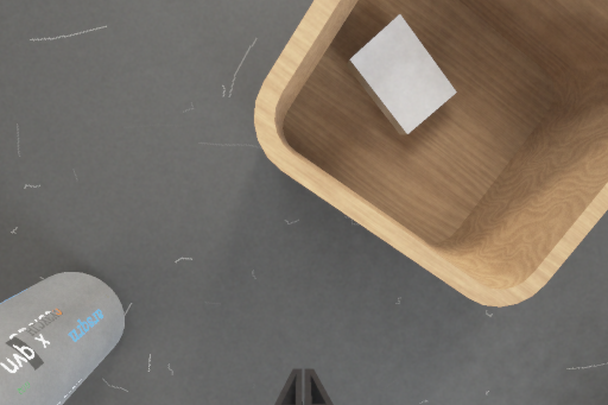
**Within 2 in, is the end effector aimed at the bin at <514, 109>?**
No.

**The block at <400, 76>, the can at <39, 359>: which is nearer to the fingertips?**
The can.

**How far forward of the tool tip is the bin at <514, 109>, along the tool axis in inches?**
~4.7 in.

